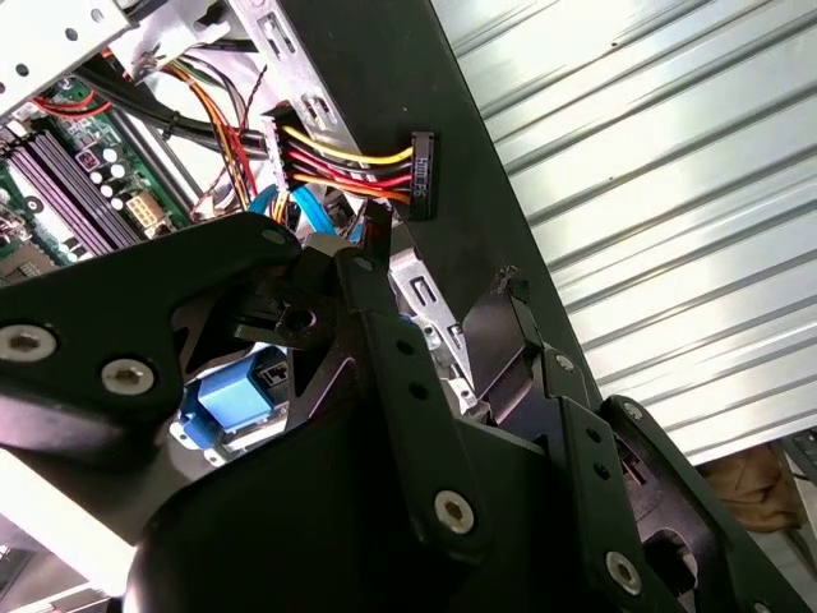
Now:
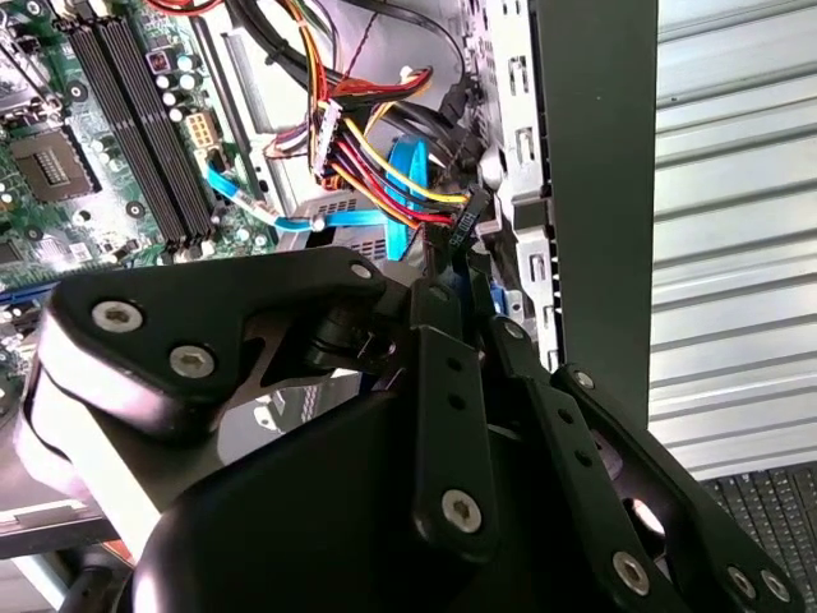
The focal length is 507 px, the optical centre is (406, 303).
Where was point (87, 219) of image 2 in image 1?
hidden
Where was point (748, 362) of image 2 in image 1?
[794, 303]
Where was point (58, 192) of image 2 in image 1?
hidden
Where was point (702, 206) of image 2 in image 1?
[682, 149]
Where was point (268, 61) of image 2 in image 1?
[165, 137]
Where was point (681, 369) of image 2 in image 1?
[714, 328]
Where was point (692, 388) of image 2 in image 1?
[735, 345]
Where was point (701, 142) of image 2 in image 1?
[658, 82]
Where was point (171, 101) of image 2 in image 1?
[109, 192]
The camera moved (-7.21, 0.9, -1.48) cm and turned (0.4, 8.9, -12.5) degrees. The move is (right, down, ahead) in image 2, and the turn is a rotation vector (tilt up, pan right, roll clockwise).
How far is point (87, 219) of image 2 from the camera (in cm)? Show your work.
In image 1: hidden, so can't triangulate
Depth ≈ 33.9 cm
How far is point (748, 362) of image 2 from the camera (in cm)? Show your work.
In image 1: (794, 303)
Lens distortion: small
With the camera's turn undone = (794, 303) rotated by (-0.4, -8.9, 12.5) degrees = (674, 374)
Parallax in x = 674 - 748 = -74 px
Pixels from centre = 674 - 406 = 268 px
Depth = (focal length · move right - pixels from centre · move ahead) / parallax = (507 · (-7.21) - 268 · (-1.48)) / (-74) = (-3655.47 - (-396.64)) / (-74) = -3258.83 / (-74) = 44.0 cm
